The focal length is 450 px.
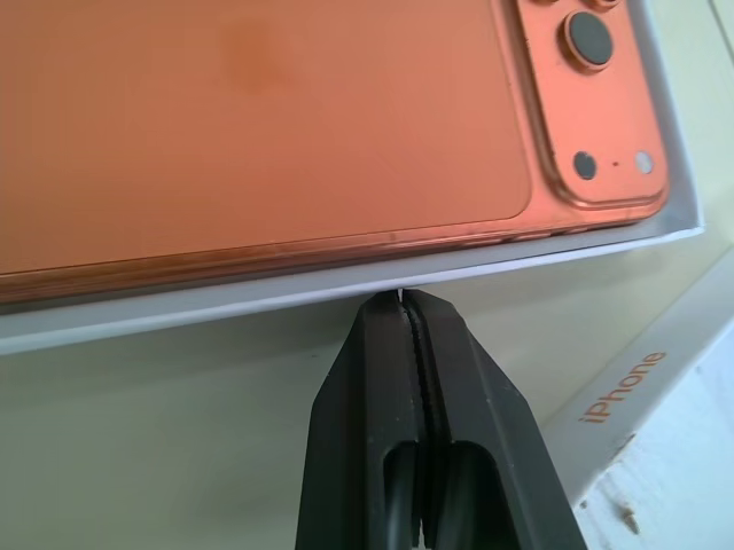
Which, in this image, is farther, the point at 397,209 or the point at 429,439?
the point at 397,209

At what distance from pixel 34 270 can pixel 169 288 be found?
1.9cm

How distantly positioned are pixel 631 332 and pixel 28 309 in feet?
0.475

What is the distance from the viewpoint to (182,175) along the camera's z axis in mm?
74

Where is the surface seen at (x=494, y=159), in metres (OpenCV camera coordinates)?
(0.029, -0.025, 0.097)

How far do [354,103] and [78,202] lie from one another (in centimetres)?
5.1

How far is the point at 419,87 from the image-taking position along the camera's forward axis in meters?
0.093

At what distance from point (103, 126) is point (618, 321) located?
0.444ft

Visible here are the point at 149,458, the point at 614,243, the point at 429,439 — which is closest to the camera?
the point at 429,439

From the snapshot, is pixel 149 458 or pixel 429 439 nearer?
pixel 429 439

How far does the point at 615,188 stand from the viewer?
10.8 centimetres

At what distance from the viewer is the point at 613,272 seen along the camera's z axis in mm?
135

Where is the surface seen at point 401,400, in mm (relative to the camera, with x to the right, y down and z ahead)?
(6, 17, 62)

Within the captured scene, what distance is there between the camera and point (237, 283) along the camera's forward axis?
7.7 centimetres

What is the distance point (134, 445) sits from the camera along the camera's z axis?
8.5 cm

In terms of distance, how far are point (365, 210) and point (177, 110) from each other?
0.120 ft

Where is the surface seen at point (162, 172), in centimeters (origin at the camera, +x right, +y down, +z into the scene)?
(-3.2, -1.7, 7.3)

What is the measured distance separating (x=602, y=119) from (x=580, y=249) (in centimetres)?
3.3

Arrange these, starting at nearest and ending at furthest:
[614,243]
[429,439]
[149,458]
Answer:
[429,439]
[149,458]
[614,243]

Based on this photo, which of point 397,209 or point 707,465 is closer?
point 397,209

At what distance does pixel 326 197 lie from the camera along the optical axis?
81 mm

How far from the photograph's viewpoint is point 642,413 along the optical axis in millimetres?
122

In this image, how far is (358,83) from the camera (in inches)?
3.47
